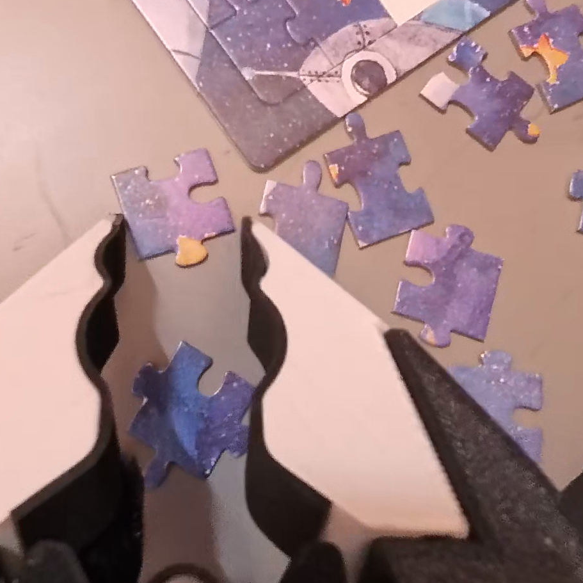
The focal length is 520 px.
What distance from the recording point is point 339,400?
0.083 meters

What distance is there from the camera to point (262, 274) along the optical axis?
0.395 ft

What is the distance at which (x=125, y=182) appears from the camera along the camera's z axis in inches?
5.78

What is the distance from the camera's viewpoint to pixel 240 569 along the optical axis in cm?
14.9

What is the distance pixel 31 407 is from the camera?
0.072 metres

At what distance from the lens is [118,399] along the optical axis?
0.142m

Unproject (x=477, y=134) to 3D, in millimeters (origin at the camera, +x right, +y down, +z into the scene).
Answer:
(57, -52, 182)

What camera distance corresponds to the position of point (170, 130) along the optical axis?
0.500 feet

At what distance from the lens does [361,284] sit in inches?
6.58

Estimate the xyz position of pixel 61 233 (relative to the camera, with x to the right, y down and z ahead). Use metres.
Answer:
(-0.069, -0.017, 0.140)

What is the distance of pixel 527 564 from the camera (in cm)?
6.7

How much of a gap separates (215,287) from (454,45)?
0.116 metres

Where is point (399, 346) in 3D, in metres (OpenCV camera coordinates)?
(0.017, 0.009, 0.096)
